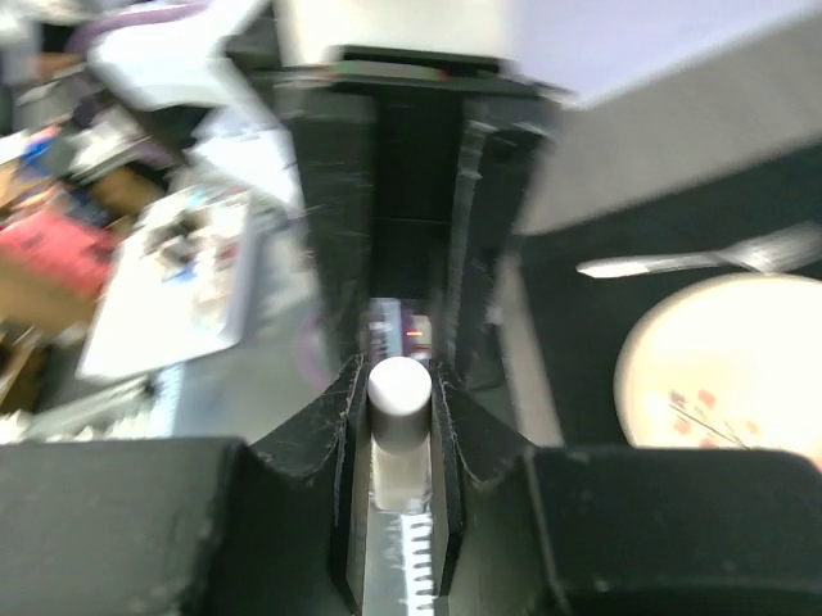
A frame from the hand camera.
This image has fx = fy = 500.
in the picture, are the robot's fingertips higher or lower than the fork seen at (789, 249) lower
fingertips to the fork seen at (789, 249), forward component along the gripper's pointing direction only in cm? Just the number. 22
